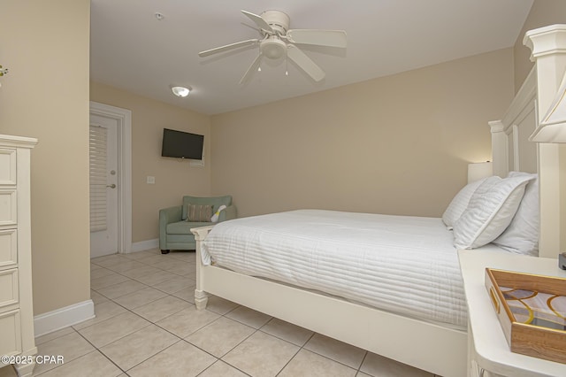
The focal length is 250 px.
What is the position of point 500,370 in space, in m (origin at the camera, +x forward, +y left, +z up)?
(0.41, -0.35, -0.29)

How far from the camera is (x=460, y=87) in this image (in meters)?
2.78

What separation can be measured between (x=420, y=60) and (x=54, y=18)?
3313mm

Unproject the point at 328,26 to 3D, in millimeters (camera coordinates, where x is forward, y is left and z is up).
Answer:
(2246, -406, 1437)

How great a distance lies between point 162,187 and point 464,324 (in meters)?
4.32

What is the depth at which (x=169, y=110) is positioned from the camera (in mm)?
4336

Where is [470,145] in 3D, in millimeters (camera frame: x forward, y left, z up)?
(2736, -2039, 465)

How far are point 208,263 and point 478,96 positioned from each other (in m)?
3.19

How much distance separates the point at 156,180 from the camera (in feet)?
13.8

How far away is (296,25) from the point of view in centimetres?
219

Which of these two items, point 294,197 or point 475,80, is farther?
point 294,197

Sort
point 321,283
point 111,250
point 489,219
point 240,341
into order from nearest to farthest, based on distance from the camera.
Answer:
point 489,219 < point 321,283 < point 240,341 < point 111,250

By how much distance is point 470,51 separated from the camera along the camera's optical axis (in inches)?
104

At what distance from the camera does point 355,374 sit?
1.37m

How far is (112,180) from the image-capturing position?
12.4ft

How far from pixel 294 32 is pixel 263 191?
110 inches

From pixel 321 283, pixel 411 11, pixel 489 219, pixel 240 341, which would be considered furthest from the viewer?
pixel 411 11

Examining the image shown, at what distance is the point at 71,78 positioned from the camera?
1.84 meters

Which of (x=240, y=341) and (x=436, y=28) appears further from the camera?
(x=436, y=28)

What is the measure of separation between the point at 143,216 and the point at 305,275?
11.5ft

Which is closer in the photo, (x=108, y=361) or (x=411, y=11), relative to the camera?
(x=108, y=361)

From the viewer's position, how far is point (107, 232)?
3734 mm

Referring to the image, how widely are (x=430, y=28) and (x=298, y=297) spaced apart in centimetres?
253
